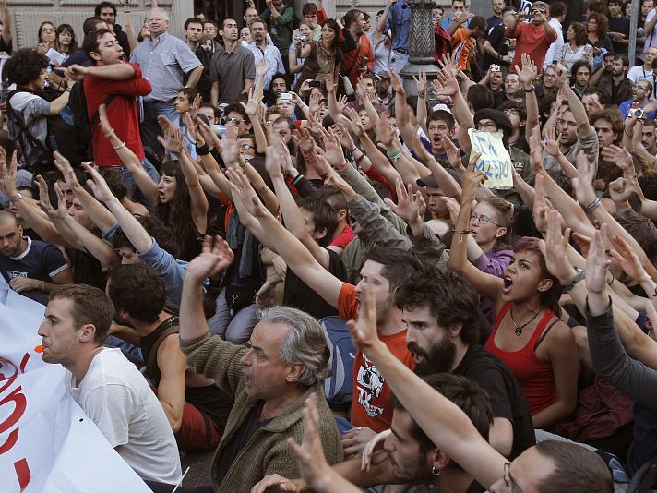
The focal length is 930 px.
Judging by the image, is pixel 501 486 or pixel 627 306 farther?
pixel 627 306

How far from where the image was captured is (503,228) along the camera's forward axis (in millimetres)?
5027

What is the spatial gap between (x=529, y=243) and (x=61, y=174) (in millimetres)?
4398

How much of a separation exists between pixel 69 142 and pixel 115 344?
339cm

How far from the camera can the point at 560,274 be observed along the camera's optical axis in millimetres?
3664

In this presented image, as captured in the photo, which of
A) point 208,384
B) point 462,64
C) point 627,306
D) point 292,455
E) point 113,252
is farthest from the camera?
point 462,64

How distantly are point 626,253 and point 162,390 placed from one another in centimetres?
213

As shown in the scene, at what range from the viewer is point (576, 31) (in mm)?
12084

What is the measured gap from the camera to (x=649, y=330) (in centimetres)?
397

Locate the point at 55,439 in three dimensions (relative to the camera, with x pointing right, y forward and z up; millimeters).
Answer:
(-1067, 3653, -757)

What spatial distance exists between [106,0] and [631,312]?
11935mm

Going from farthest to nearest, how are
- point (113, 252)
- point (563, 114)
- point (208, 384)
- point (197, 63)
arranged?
point (197, 63) > point (563, 114) > point (113, 252) > point (208, 384)

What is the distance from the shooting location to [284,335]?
3.39m

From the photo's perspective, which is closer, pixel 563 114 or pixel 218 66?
pixel 563 114

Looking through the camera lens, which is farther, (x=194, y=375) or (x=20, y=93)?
(x=20, y=93)

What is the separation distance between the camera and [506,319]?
4.14 metres

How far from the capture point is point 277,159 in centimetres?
476

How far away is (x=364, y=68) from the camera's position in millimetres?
11502

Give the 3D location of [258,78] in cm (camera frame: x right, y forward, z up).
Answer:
(-53, 706, 127)

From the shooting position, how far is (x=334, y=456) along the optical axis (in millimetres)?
3291

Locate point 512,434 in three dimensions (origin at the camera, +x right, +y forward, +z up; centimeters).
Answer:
(63, 316, -64)

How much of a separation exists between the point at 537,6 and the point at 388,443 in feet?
34.3

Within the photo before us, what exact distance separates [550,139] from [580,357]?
1.88m
